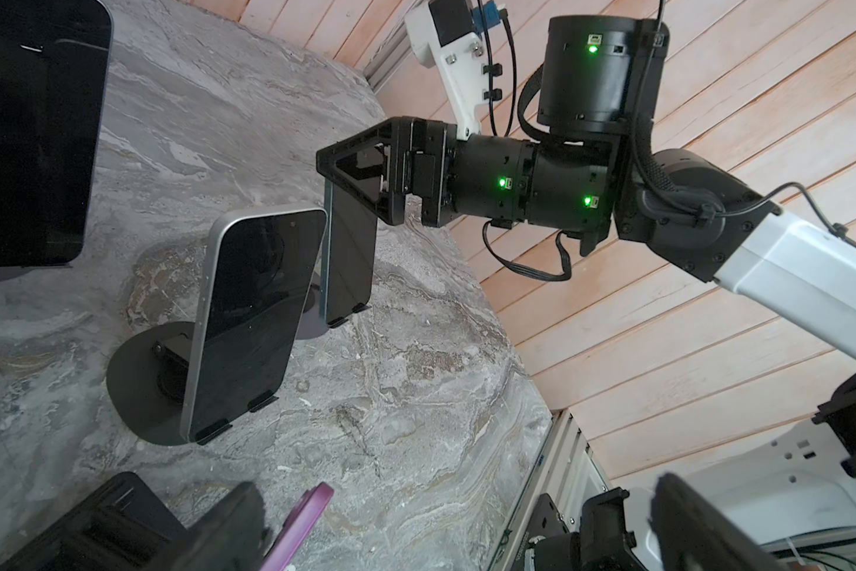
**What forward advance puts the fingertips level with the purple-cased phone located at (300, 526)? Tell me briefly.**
0.036 m forward.

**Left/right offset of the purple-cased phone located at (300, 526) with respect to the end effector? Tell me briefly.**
Close to 0.063 m left.

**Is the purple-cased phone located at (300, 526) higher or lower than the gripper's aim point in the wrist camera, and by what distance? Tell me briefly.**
Roughly 0.068 m down.

